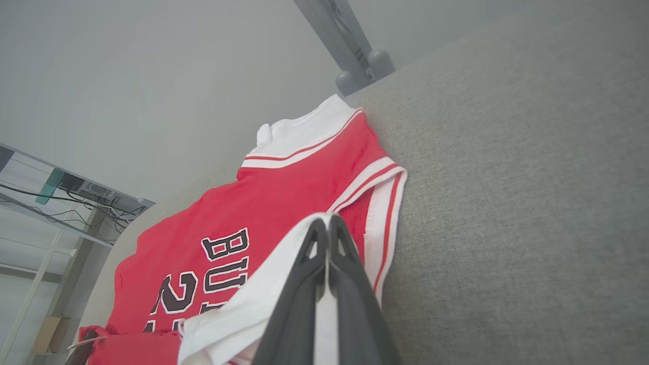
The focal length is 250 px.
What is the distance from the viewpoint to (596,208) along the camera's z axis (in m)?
0.100

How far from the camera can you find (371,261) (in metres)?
0.143

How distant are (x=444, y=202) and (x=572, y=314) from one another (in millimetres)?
70

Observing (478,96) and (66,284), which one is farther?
(66,284)

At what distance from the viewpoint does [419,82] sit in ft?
0.667

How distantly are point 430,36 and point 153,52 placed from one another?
0.509m

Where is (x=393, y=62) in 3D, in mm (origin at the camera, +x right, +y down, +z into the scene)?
(132, -222, 467)

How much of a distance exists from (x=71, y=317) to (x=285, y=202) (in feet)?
6.220

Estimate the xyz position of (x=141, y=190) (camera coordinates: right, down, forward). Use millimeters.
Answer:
(-619, 36, 834)

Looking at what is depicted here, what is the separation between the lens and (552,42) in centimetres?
14.8

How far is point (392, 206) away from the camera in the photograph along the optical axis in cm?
15.5

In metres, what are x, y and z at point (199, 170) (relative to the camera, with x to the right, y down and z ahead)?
(-0.379, -0.030, 0.755)

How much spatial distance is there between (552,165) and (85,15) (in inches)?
25.82

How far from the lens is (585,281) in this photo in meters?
0.092

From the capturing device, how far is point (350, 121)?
20.9 cm

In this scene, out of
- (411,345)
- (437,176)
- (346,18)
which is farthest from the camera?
(346,18)

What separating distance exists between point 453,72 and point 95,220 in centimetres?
172.5

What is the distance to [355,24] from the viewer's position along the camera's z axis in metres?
0.418

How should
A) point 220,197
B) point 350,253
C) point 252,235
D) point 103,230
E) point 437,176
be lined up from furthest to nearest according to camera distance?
point 103,230
point 220,197
point 252,235
point 437,176
point 350,253

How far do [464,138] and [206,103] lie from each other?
55.5 centimetres

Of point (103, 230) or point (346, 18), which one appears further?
point (103, 230)

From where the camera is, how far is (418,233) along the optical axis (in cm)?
14.1

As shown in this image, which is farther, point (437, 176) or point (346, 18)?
point (346, 18)
